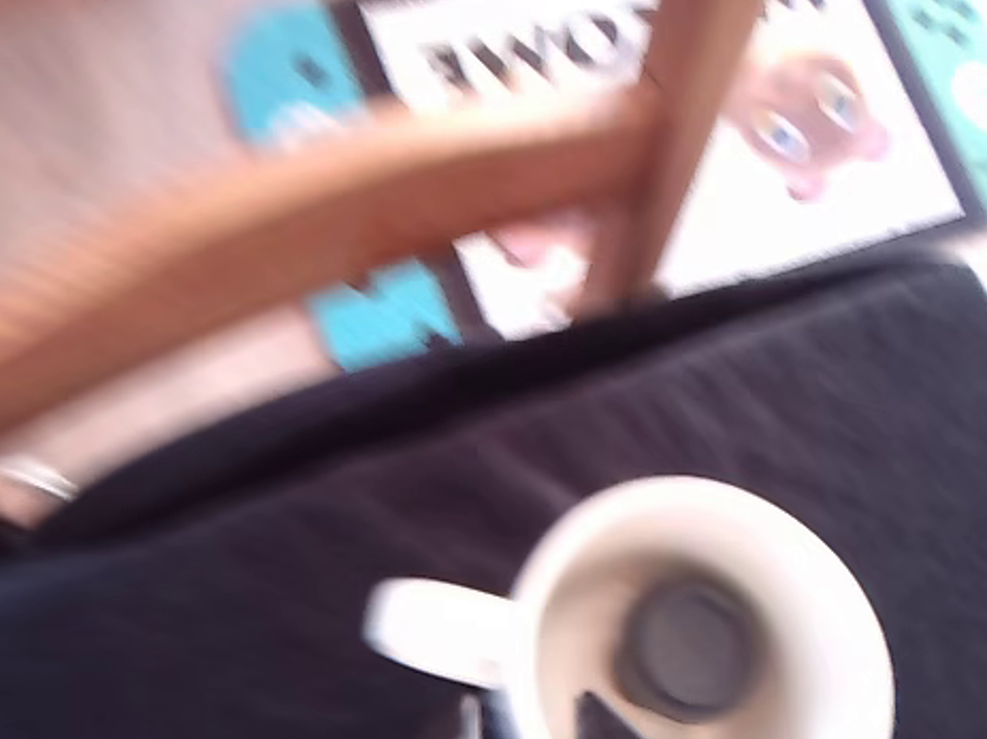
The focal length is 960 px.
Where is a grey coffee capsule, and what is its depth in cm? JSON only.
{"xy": [689, 646], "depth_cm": 23.6}
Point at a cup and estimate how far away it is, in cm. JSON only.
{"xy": [855, 705], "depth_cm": 21.0}
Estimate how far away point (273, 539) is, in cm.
27.8
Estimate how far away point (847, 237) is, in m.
1.04
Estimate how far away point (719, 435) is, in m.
0.31
